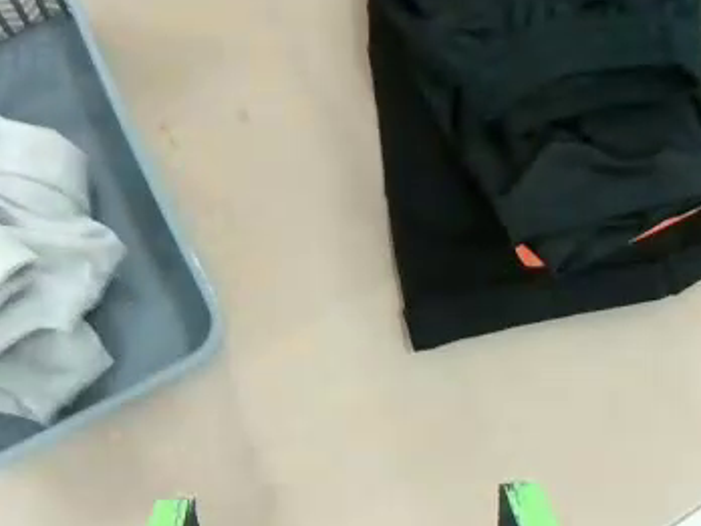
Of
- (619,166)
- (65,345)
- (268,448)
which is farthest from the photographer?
(268,448)

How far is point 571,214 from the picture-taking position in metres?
0.409

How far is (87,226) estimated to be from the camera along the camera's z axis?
43.1 cm

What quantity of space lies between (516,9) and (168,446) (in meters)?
0.359

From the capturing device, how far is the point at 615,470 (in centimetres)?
49.2

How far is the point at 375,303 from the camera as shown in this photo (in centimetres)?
49.6

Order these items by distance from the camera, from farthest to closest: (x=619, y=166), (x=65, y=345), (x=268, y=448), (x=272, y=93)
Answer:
(x=272, y=93)
(x=268, y=448)
(x=65, y=345)
(x=619, y=166)

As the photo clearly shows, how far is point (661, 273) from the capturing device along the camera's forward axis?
0.480m

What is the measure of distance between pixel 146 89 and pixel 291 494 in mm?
303

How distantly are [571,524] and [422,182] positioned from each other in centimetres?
26.6

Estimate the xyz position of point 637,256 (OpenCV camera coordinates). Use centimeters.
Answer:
(19.9, -0.5, 47.9)

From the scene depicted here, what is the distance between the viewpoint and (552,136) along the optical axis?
16.54 inches

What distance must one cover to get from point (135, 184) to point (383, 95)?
18.3cm

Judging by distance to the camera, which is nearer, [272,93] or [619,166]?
[619,166]

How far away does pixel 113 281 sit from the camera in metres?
0.479

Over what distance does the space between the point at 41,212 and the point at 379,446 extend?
27.0 centimetres

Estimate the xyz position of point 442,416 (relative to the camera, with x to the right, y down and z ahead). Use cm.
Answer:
(6.3, 10.4, 48.8)

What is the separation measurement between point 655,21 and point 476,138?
14.1 cm

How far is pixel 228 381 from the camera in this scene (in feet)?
1.574

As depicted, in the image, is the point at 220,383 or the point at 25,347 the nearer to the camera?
the point at 25,347

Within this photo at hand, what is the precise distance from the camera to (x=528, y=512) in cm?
12.6

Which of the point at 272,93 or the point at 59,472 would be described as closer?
the point at 59,472

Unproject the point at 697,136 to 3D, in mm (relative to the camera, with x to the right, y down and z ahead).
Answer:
(227, -85, 437)
